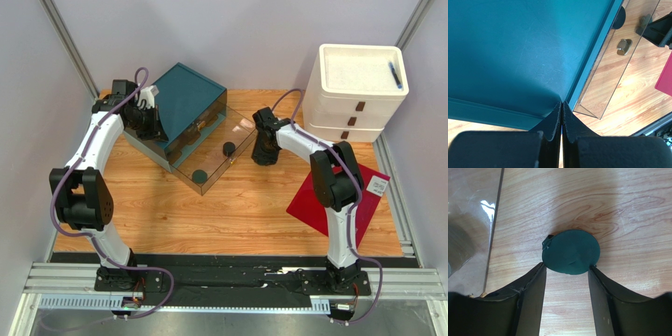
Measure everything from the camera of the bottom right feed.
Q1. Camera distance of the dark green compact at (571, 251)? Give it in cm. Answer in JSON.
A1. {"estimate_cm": 13.3}

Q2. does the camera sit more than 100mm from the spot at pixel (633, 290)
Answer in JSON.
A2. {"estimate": true}

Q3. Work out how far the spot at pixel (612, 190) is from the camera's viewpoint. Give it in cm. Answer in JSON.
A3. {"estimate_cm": 11.2}

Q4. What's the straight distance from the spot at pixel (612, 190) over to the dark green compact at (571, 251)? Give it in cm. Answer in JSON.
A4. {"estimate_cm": 5.9}

